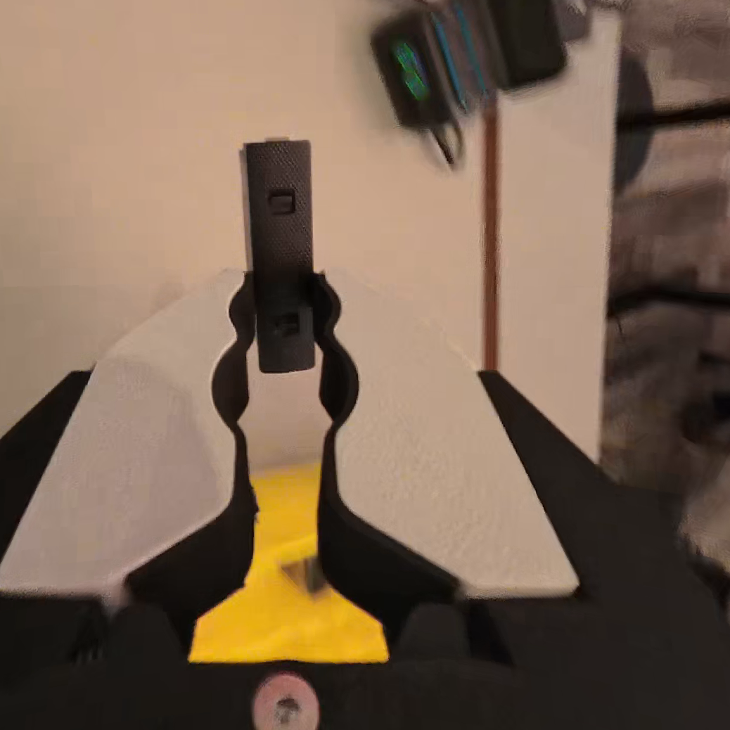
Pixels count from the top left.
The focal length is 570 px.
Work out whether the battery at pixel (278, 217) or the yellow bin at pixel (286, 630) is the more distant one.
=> The yellow bin is the farther one.
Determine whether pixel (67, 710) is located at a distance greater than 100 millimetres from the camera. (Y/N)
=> N
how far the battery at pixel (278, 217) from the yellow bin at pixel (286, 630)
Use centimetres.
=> Looks like 30.8 centimetres.
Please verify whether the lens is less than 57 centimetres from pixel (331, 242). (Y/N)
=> Y
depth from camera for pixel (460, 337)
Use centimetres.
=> Roughly 47.4 centimetres.
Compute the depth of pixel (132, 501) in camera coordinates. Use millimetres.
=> Depth: 71 millimetres.
